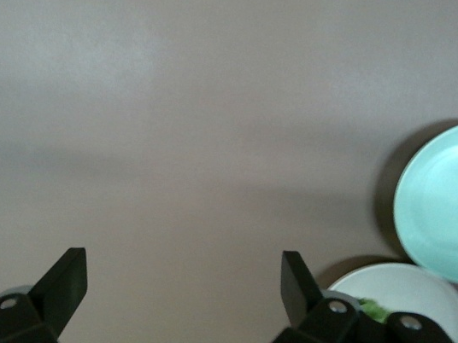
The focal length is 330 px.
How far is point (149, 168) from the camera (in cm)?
41.5
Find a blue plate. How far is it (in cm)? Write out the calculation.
Pixel: (435, 197)
Edges: (434, 137), (434, 272)
Apparent size = 272 − 137 = 135 px
Actual size ≈ 16.5 cm
Depth = focal length × actual size / apparent size = 330 × 16.5 / 135 = 40.3 cm
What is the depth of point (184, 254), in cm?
43.0
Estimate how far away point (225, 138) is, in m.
0.41
